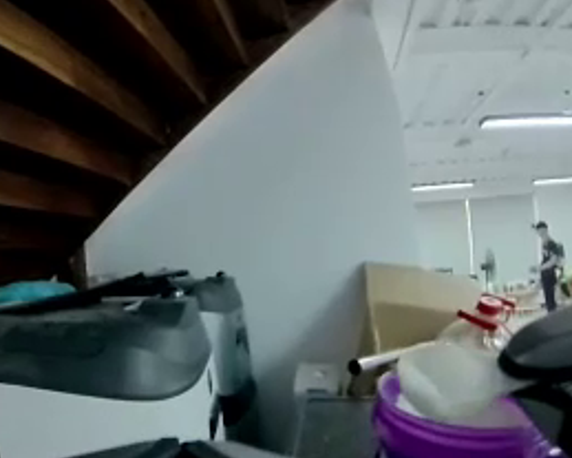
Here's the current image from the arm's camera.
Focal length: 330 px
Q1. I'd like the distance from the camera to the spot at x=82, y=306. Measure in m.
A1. Looks like 0.48 m.

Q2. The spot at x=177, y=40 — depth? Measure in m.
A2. Roughly 1.25 m from the viewpoint.

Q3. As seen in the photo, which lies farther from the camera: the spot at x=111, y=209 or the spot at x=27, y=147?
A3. Probably the spot at x=111, y=209.

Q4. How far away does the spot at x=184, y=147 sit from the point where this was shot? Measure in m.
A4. Looks like 1.62 m.

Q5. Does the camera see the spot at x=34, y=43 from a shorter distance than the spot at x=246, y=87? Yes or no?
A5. yes

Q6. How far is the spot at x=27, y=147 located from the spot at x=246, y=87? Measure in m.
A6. About 1.06 m, straight-line.

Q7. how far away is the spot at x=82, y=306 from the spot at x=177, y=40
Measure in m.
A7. About 1.19 m.

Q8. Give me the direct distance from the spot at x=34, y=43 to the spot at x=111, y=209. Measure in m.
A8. Straight line: 1.02 m.

